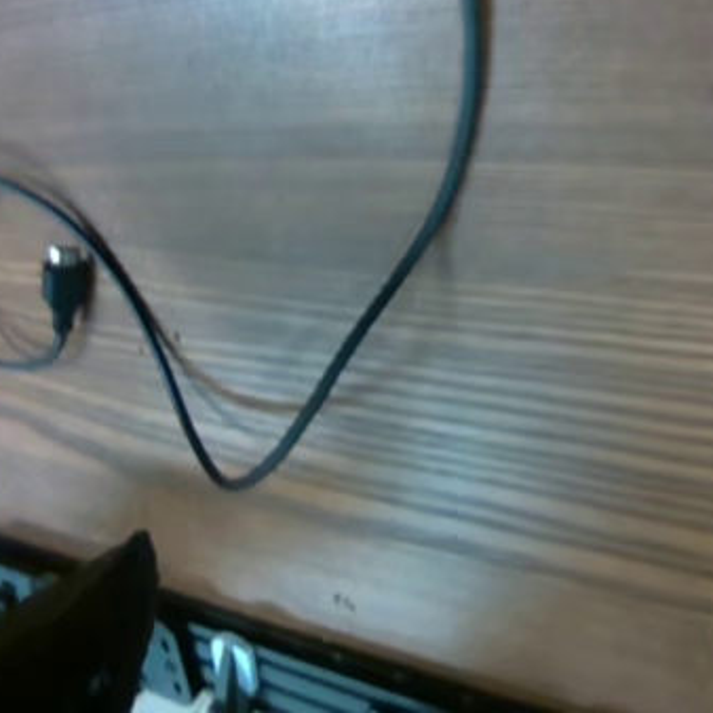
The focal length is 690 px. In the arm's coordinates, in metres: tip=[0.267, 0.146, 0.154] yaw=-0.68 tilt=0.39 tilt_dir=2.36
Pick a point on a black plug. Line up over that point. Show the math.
Black plug: pixel (66, 273)
Going straight down, the gripper lands at: (635, 261)
Offset right in the image ≈ -0.283 m
Offset up in the image ≈ -0.038 m
Image right, in the arm's axes = (cos(yaw), sin(yaw)) = (cos(-0.68), sin(-0.68)) = (0.778, -0.629)
Image up, in the arm's axes = (-sin(yaw), cos(yaw)) = (0.629, 0.778)
Move = offset right · image right + offset up · image up = -0.283 · (0.778, -0.629) + (-0.038) · (0.629, 0.778) = (-0.244, 0.148) m
Target = tip + move = (0.267, 0.146) + (-0.244, 0.148) = (0.023, 0.294) m
Length of the move = √((-0.244)² + 0.148²) = 0.285 m
Lined up before moving (within 0.02 m)? 0.285 ≥ 0.02, so no
